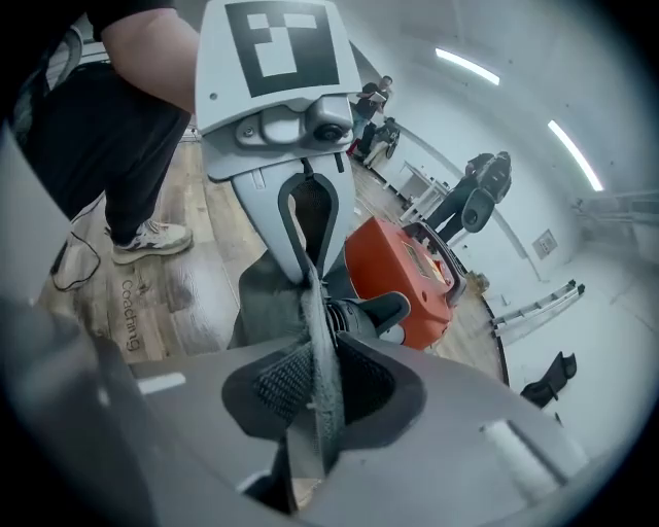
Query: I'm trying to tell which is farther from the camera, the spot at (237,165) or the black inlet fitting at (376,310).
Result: black inlet fitting at (376,310)
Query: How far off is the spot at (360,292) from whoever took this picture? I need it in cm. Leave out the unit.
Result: 18.4
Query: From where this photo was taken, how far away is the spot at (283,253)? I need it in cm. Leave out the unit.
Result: 11.6
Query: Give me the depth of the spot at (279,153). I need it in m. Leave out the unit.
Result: 0.087
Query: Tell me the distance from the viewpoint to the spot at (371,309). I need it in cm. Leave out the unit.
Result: 14.5
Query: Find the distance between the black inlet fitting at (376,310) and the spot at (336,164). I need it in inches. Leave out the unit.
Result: 5.3
